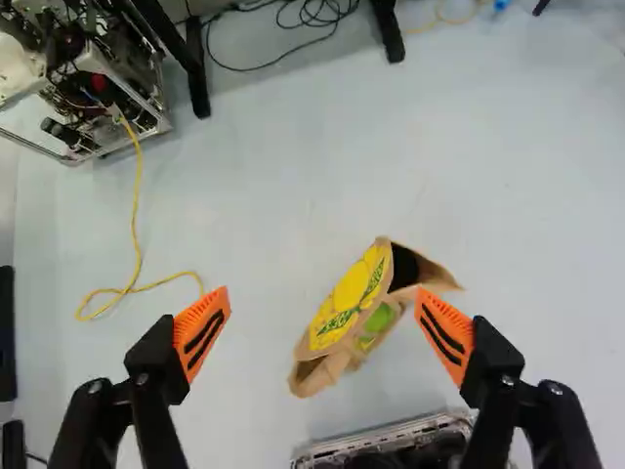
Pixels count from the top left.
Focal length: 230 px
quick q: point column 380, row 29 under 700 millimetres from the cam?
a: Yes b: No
b
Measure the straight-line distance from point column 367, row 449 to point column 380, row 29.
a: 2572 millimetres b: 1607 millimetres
b
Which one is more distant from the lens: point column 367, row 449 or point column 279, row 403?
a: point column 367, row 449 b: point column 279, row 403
b
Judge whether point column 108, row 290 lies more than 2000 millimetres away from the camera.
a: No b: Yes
a
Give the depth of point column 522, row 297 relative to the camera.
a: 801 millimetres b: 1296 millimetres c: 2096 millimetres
a
